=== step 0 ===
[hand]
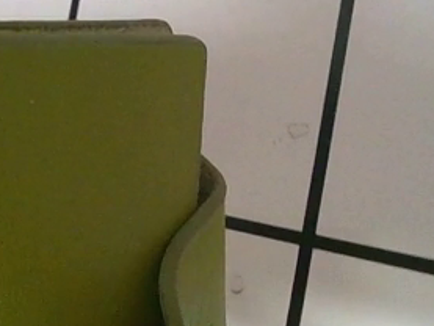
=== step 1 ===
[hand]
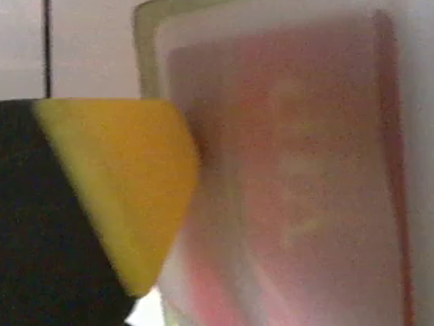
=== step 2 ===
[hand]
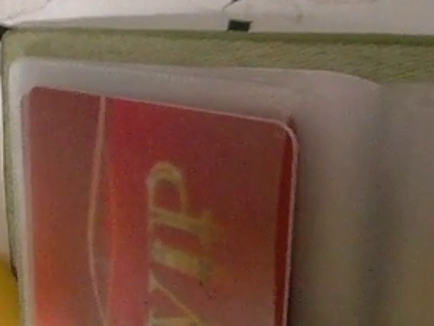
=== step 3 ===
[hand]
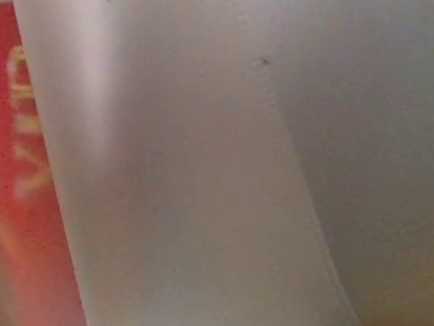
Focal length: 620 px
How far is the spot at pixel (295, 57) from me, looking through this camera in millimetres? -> 103 mm
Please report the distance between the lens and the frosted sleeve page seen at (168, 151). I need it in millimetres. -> 107 mm
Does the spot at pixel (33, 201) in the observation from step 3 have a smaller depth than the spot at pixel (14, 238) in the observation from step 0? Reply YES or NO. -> NO
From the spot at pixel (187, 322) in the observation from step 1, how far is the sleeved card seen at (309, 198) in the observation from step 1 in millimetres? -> 50 mm
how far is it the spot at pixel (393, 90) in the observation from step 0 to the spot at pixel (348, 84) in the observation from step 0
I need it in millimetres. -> 12 mm
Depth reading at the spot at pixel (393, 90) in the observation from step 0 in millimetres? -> 170 mm
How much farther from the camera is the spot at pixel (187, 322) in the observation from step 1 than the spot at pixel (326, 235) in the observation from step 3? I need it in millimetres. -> 42 mm
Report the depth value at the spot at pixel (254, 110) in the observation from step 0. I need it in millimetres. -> 187 mm
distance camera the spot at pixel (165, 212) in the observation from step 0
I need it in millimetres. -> 98 mm
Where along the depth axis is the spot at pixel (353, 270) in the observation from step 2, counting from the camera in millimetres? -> 92 mm
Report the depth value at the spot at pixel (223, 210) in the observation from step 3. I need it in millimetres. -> 107 mm
